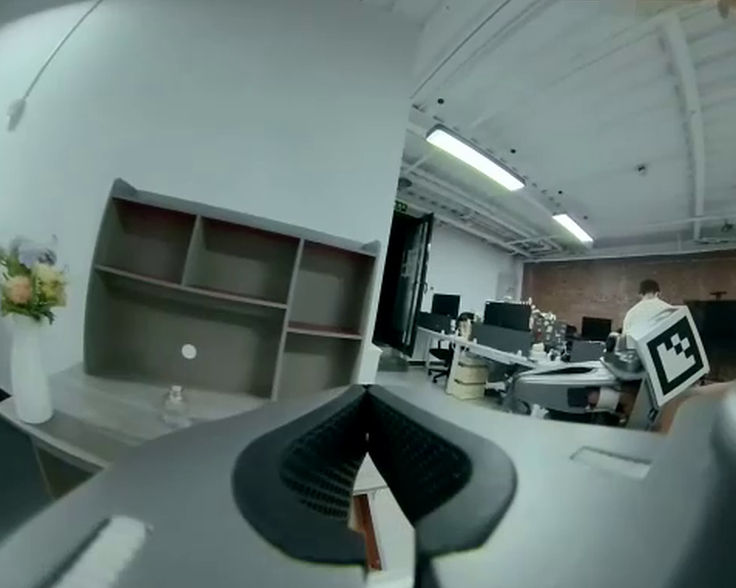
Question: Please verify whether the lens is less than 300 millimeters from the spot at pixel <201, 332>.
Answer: no

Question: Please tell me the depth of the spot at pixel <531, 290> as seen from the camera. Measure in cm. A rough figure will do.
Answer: 428

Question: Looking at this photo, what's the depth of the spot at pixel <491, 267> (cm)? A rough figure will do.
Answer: 409

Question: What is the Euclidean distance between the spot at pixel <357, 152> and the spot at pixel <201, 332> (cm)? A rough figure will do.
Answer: 87

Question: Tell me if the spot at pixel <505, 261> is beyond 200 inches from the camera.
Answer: no

